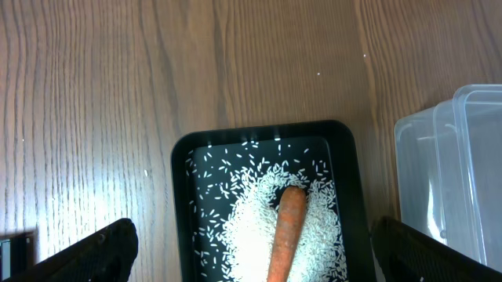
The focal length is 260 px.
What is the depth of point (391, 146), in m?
0.323
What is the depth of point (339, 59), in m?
0.326
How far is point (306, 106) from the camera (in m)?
0.309
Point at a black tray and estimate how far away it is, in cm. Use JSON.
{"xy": [328, 132], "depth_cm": 29.4}
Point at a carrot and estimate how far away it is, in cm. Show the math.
Position in the image: (293, 199)
Endpoints: (275, 233), (299, 237)
Span in pixels = √((299 - 275)² + (237 - 233)²) = 24 px
Real span ≈ 2.6 cm
Depth = focal length · real span / span in pixels = 260 · 2.6 / 24 = 28.2 cm
